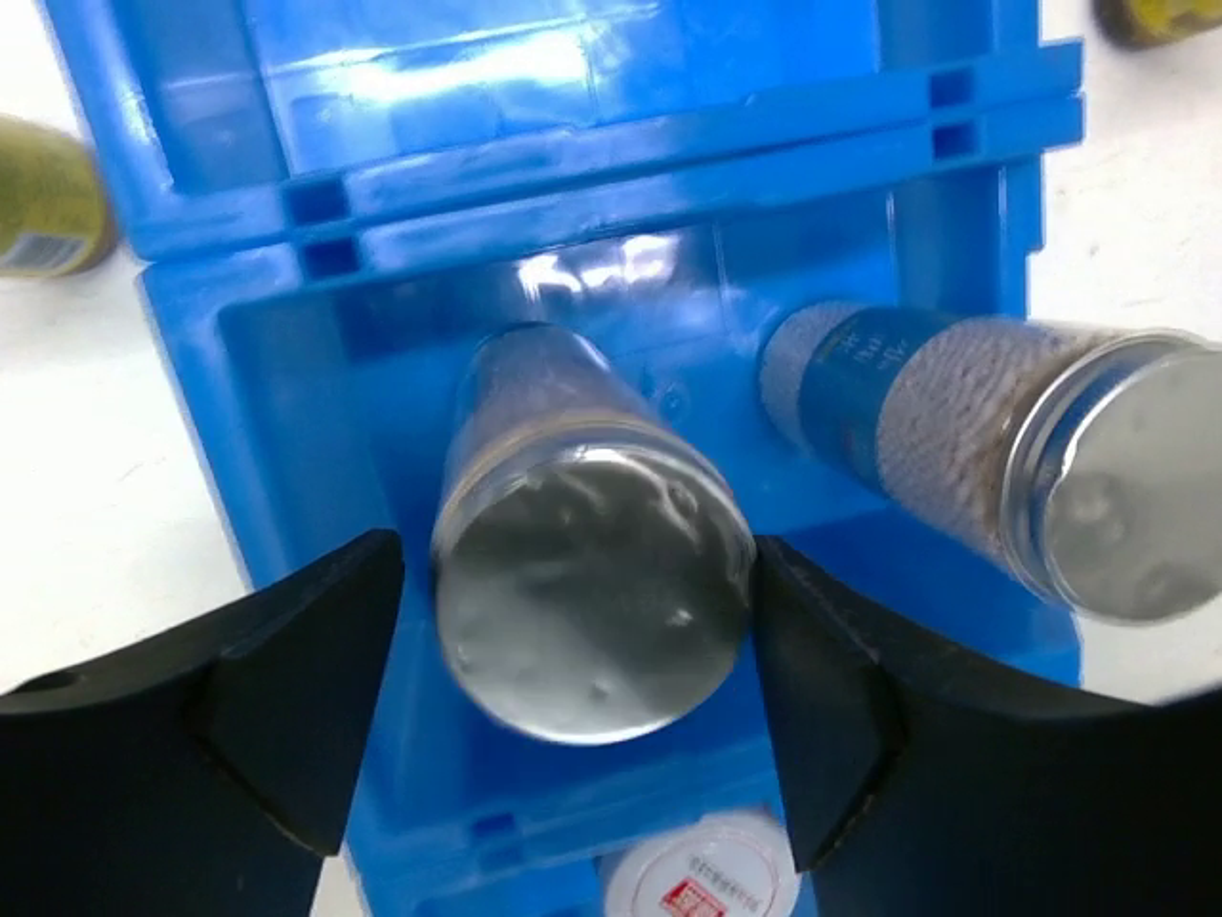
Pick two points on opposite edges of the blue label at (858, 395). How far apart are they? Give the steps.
True span ≈ 4.9 cm
Edges: (829, 458), (900, 308)
Apparent span = √((900 − 829)² + (458 − 308)²) = 166 px
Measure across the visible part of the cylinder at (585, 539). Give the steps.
True span ≈ 5.2 cm
Edges: (439, 512), (749, 570)
Apparent span = √((749 − 439)² + (570 − 512)²) = 315 px
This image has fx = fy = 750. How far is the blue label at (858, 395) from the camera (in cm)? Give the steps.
Depth = focal length × true span ÷ apparent span = 750 × 4.9 ÷ 166 = 22.1 cm
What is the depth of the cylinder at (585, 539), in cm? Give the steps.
Depth = focal length × true span ÷ apparent span = 750 × 5.2 ÷ 315 = 12.4 cm
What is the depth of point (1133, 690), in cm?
35.8
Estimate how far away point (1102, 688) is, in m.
0.355
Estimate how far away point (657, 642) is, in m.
0.126
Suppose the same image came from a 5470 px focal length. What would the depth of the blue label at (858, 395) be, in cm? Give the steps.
Depth = focal length × true span ÷ apparent span = 5470 × 4.9 ÷ 166 = 161.5 cm
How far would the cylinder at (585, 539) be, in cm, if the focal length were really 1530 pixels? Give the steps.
Depth = focal length × true span ÷ apparent span = 1530 × 5.2 ÷ 315 = 25.3 cm
